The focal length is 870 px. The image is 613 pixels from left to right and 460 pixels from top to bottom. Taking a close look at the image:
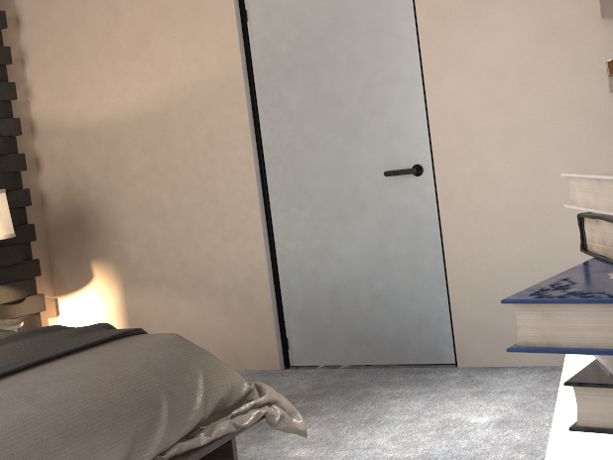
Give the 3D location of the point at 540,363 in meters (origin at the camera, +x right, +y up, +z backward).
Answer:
(1.08, -0.62, -3.98)

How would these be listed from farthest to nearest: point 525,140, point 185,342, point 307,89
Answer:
1. point 307,89
2. point 525,140
3. point 185,342

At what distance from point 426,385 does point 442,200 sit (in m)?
0.86

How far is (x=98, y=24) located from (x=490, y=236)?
2.51m

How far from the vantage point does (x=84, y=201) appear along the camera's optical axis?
521cm

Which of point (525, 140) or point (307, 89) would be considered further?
point (307, 89)

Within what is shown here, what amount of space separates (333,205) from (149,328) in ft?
4.45

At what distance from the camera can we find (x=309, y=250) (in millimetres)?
4577

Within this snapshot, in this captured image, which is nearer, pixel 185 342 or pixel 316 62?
pixel 185 342

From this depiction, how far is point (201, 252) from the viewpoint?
4.85 meters

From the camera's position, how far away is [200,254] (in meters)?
4.86

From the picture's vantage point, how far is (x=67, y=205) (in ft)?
17.3

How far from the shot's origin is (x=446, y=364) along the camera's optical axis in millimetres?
4278

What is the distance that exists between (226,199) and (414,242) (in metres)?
1.07

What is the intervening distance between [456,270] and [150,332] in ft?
6.18

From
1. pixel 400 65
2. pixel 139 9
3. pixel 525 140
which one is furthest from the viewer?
pixel 139 9

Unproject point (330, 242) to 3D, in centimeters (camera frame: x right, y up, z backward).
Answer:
(13, -6, -451)

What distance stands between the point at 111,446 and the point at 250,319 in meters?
2.32

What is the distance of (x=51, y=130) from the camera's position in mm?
5262

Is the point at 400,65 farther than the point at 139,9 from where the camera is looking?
No

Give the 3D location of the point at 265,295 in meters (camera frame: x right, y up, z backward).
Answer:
(-0.21, -0.34, -4.69)

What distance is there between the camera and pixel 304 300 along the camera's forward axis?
4633mm

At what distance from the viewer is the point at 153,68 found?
4.85 m
